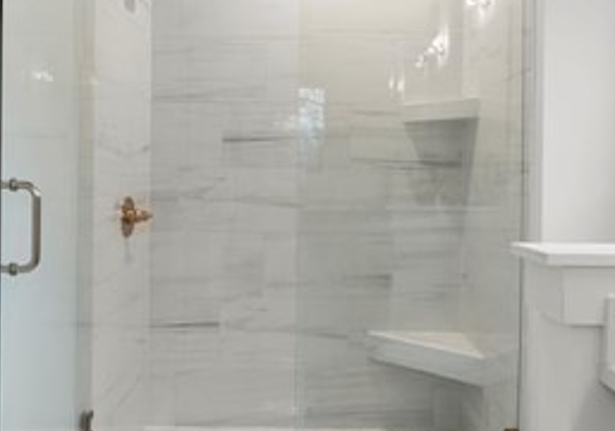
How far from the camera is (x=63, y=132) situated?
2.26 metres

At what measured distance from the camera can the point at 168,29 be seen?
3.28 m

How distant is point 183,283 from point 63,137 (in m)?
1.25

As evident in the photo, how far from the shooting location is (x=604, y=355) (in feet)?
3.74

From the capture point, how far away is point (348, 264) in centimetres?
270

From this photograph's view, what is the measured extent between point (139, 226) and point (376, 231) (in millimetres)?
1067

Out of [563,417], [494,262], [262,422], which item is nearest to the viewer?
[563,417]

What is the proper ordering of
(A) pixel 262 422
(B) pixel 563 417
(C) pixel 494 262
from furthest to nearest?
(A) pixel 262 422
(C) pixel 494 262
(B) pixel 563 417

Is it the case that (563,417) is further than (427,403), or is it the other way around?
(427,403)

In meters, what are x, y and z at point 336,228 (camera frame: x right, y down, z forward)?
(0.09, 0.04, 2.71)

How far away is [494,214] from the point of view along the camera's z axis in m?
2.63

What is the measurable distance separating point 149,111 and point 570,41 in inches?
64.1

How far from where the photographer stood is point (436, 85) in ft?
8.83

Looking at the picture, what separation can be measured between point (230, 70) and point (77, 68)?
0.94 metres

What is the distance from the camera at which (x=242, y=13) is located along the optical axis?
339cm

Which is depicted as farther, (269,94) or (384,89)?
(269,94)

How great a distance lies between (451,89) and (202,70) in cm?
105

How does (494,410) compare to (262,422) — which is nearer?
(494,410)

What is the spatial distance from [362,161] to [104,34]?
0.95m

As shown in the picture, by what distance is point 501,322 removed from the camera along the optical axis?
267cm

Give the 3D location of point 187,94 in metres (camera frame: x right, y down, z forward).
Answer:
(-0.46, -0.46, 3.23)

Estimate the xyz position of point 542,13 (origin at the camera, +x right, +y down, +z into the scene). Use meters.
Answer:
(0.68, -0.58, 2.43)

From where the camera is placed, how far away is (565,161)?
7.95 feet
